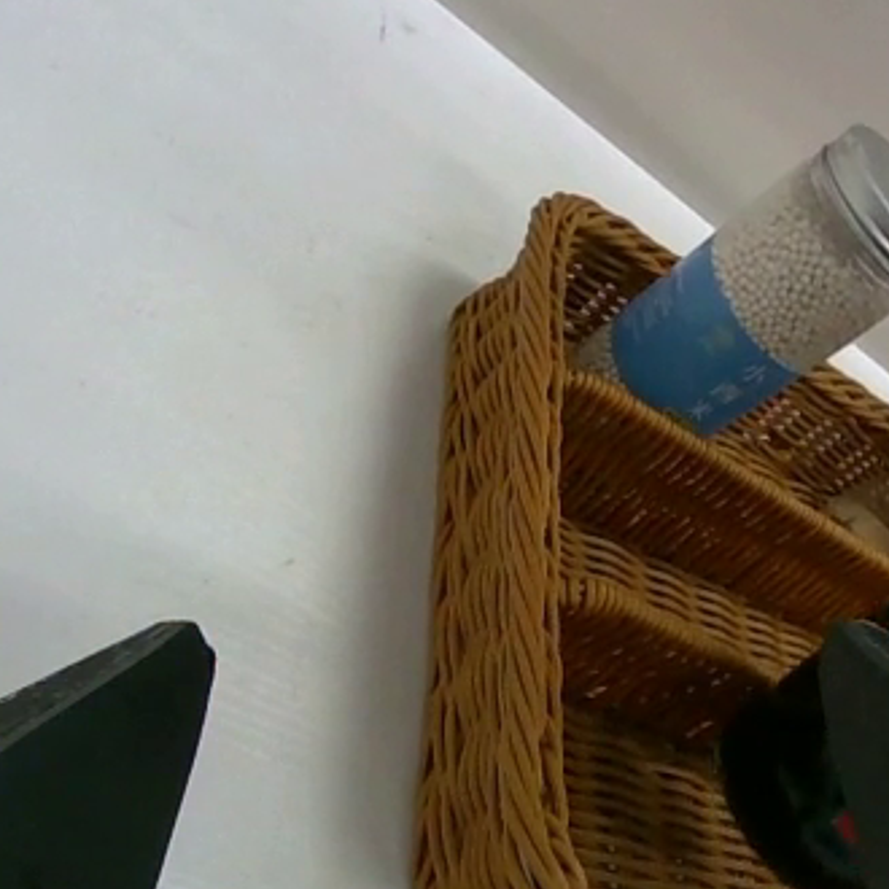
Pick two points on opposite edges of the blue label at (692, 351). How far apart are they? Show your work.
Physical span ≈ 5.4 cm
Opposite edges: (651, 287), (734, 416)
Apparent span = √((734 - 651)² + (416 - 287)²) = 153 px
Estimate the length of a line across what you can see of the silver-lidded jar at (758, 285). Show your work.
Physical span ≈ 5.6 cm
Opposite edges: (720, 231), (815, 365)
Apparent span = √((815 - 720)² + (365 - 231)²) = 164 px
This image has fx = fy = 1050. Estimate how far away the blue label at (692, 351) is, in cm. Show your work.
Depth = focal length · physical span / apparent span = 1050 · 5.4 / 153 = 37.1 cm
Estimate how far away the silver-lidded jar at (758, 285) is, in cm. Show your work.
Depth = focal length · physical span / apparent span = 1050 · 5.6 / 164 = 35.9 cm
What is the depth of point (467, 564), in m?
0.327
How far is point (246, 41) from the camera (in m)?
0.424
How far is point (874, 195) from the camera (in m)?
0.322
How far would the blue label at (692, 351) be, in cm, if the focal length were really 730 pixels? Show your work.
Depth = focal length · physical span / apparent span = 730 · 5.4 / 153 = 25.8 cm
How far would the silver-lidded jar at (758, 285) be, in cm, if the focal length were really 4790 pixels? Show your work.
Depth = focal length · physical span / apparent span = 4790 · 5.6 / 164 = 163.6 cm
